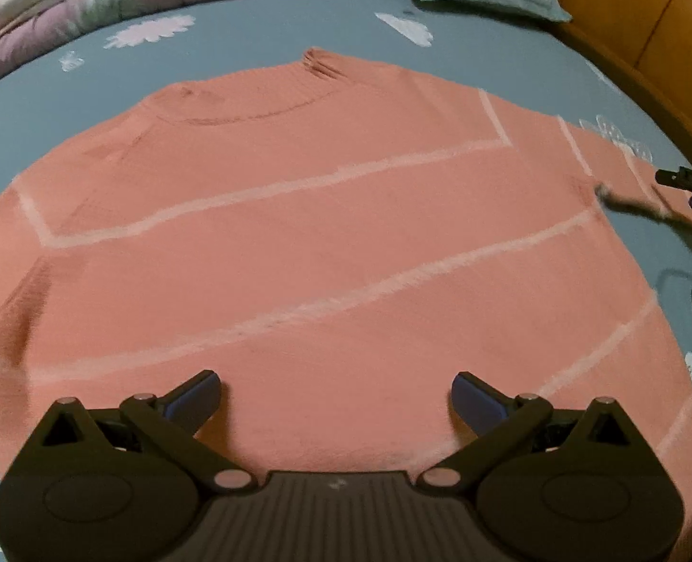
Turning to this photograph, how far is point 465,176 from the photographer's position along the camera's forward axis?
23.7 cm

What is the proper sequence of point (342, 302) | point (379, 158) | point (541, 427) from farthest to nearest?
point (379, 158) > point (342, 302) > point (541, 427)

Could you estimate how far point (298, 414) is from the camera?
146 millimetres

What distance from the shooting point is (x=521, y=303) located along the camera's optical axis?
0.188 m

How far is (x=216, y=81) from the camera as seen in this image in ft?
0.916

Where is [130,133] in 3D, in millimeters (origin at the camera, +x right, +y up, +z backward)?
(-172, 120, -230)

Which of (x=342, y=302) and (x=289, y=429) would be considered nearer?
(x=289, y=429)

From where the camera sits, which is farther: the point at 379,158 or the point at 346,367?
the point at 379,158

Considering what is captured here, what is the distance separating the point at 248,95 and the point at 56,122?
0.703 ft

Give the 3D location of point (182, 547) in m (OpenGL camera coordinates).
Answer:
(-0.025, -0.040, -0.038)

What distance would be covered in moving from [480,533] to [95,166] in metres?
0.291

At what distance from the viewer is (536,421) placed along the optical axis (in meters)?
0.079

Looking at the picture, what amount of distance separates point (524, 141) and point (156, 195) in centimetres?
30.6

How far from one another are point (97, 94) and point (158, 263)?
27.4cm

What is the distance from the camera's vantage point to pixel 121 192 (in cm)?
19.5

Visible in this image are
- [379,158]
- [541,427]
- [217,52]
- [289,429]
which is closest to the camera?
[541,427]

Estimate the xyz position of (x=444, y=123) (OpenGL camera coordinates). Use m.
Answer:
(0.083, 0.134, -0.272)

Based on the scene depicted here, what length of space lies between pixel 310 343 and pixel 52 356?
14.2 centimetres

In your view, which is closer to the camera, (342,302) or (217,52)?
(342,302)

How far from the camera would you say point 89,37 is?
1.263ft

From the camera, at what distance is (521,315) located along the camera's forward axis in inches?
7.25

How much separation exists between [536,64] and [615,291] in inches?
18.39

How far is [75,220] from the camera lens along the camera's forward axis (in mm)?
176
